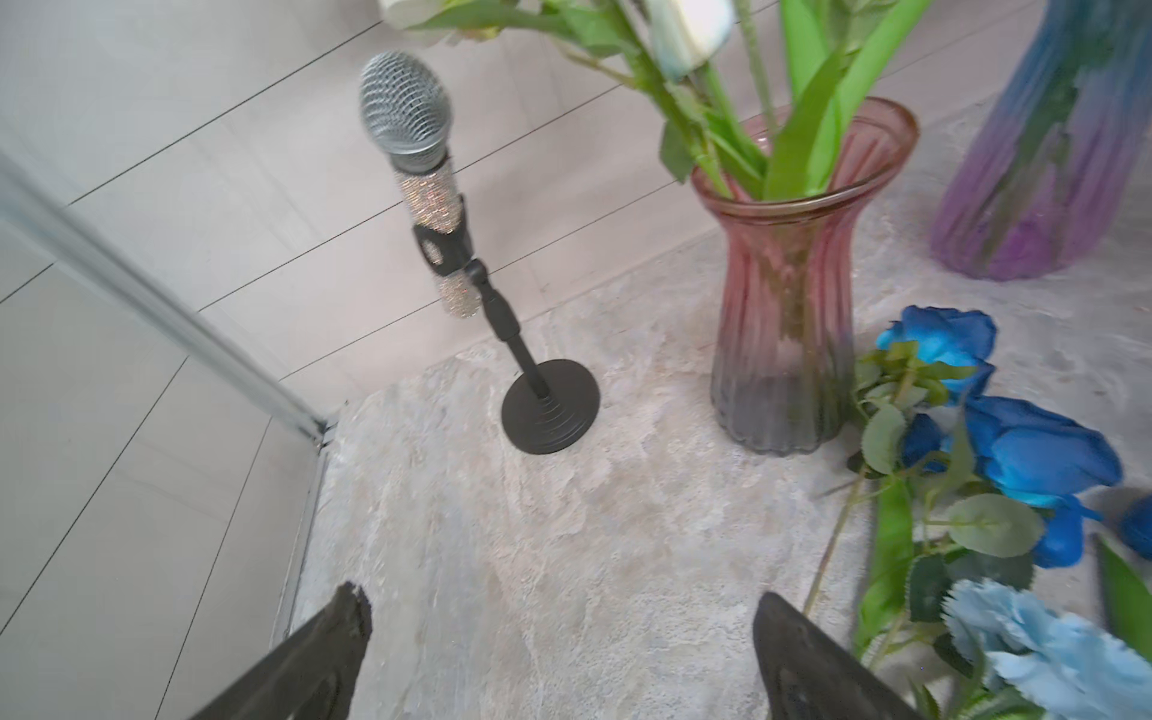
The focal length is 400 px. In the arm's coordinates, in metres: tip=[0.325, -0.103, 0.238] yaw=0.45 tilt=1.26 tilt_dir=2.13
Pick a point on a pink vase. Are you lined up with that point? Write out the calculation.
Pink vase: at (786, 293)
Where the gripper would land if lowered straight down: (687, 717)
Gap right in the picture ≈ 0.113 m
Gap up in the picture ≈ 0.167 m
Picture right, in the arm's axes = (cos(yaw), sin(yaw)) = (cos(0.45), sin(0.45)) = (0.900, 0.435)
Picture up, in the arm's axes = (-sin(yaw), cos(yaw)) = (-0.435, 0.900)
Move = gap right · picture right + gap up · picture up = 0.113 · (0.900, 0.435) + 0.167 · (-0.435, 0.900) = (0.029, 0.199) m
New position = tip + move = (0.325, -0.103) + (0.029, 0.199) = (0.354, 0.096) m
Distance to move = √(0.029² + 0.199²) = 0.201 m
Lined up (within 0.02 m)? 0.201 ≥ 0.02, so no
